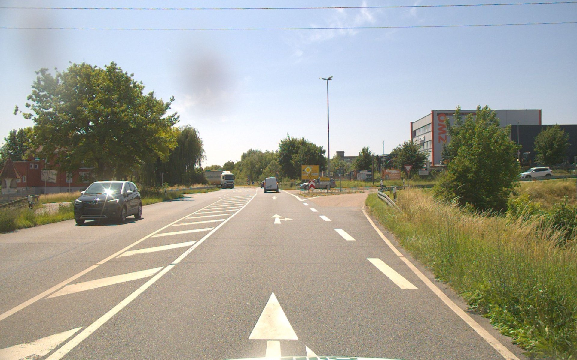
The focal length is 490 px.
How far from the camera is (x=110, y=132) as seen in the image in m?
39.9

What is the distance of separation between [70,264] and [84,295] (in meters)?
2.70

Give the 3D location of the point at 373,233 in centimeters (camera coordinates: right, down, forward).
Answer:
(232, 155, 1396)

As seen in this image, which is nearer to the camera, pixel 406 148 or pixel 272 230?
pixel 272 230

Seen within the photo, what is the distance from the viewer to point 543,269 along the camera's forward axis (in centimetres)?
568

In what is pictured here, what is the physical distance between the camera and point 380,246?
37.6 ft

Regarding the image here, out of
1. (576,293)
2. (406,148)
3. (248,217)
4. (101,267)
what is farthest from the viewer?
(406,148)

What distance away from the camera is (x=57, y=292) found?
6.78m

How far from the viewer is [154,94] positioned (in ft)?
149

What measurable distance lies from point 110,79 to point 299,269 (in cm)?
3944

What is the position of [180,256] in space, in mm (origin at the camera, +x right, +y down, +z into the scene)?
(-2287, 1545, 9828)

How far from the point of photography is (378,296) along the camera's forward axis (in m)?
6.49

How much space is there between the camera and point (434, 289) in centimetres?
695

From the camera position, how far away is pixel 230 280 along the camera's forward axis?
293 inches

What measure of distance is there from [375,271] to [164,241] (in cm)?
622

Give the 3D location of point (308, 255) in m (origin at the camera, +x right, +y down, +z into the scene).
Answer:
(0.32, 1.55, 10.07)

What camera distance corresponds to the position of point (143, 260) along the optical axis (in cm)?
953

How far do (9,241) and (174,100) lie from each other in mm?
35356

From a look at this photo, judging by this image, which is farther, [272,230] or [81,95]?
[81,95]

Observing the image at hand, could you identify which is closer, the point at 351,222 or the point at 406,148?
the point at 351,222

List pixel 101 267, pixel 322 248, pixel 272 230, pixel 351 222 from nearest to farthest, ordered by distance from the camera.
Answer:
1. pixel 101 267
2. pixel 322 248
3. pixel 272 230
4. pixel 351 222

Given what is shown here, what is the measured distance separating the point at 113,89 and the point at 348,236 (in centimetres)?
3563

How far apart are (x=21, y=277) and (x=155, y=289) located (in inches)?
98.2
